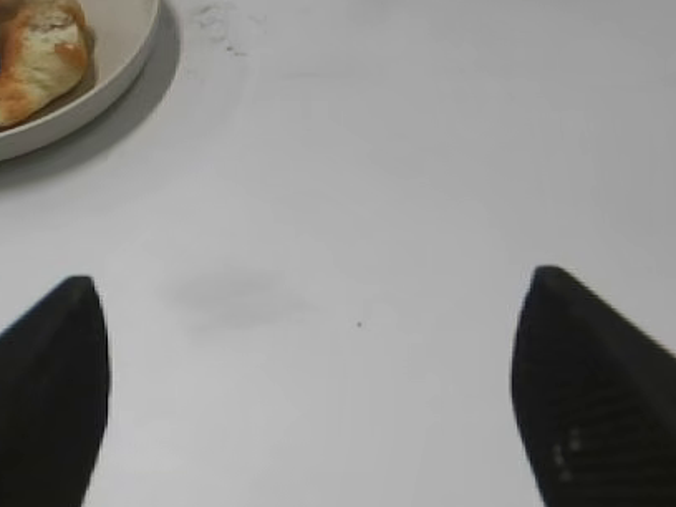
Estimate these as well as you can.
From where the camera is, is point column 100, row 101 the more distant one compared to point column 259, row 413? yes
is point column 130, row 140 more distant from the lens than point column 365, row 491 yes
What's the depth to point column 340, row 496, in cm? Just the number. 32.1
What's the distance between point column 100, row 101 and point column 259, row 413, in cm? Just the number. 17.6
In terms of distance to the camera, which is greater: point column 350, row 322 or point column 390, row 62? point column 390, row 62
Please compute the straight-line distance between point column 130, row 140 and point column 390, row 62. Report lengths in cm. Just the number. 14.7
